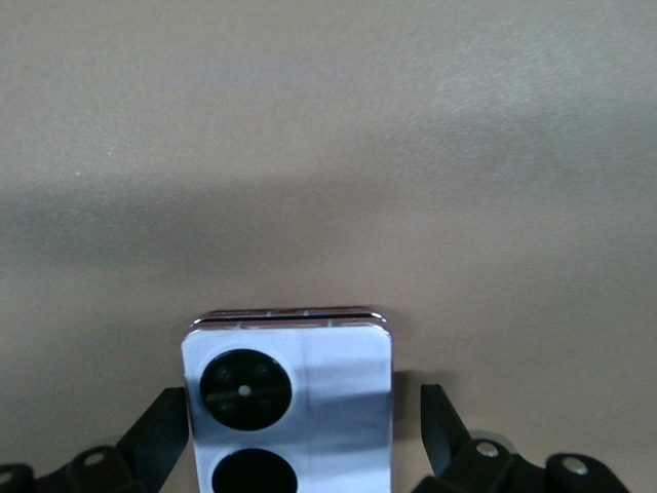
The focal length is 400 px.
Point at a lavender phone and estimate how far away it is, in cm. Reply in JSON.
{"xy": [290, 385], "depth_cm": 13.4}
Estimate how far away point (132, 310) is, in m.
0.153
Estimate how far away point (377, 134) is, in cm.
13.9
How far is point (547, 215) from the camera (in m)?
0.145
